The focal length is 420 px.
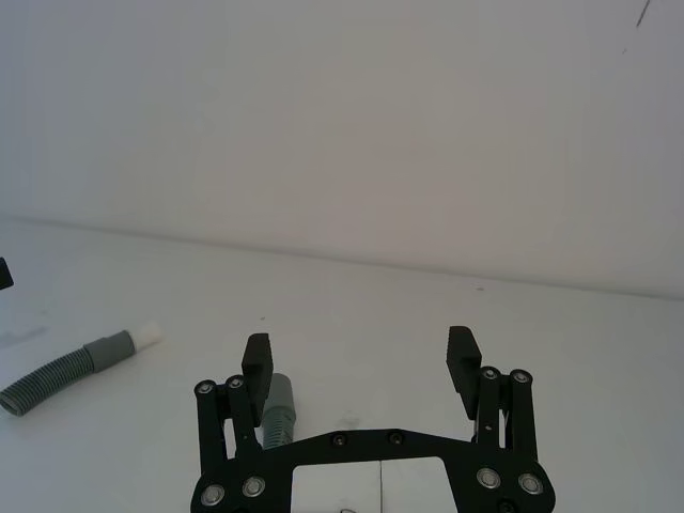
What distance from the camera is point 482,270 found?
58.8cm

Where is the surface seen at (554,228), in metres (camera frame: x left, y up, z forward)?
(-0.275, 0.037, 0.547)

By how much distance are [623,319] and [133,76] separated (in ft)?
2.236

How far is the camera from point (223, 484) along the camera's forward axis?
0.103 m

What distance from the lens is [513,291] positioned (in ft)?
1.747

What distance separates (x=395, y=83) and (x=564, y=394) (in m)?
0.377

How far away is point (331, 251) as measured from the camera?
611mm

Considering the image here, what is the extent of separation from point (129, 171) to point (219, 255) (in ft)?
0.646

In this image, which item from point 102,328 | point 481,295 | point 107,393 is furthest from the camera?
point 481,295

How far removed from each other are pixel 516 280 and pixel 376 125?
0.288 metres

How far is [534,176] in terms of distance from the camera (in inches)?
20.48

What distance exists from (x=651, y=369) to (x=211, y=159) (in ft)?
1.906

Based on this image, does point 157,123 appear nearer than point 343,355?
No

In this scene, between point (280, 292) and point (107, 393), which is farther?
point (280, 292)

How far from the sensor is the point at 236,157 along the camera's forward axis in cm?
57.5

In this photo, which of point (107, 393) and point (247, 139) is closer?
point (107, 393)

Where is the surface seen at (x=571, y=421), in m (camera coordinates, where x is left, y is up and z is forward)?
(-0.198, -0.144, 0.364)

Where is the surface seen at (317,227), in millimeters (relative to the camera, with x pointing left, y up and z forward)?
(38, 43, 606)

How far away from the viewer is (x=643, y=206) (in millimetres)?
517

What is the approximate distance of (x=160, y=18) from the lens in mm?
499

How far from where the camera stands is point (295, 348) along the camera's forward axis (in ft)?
1.389

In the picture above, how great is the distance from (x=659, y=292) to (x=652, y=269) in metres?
0.037

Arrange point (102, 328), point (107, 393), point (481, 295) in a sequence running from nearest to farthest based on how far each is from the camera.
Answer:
1. point (107, 393)
2. point (102, 328)
3. point (481, 295)
